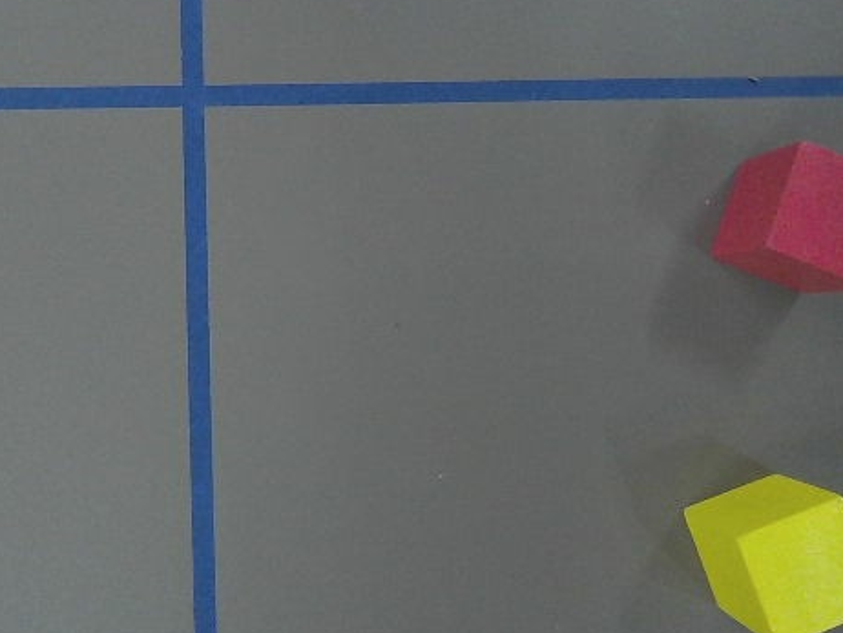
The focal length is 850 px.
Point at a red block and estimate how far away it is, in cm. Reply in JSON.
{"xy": [807, 223], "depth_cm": 35.3}
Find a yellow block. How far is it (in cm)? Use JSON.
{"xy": [780, 548], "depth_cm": 34.5}
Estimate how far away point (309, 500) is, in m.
0.388
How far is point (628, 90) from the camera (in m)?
0.403
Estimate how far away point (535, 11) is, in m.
0.402
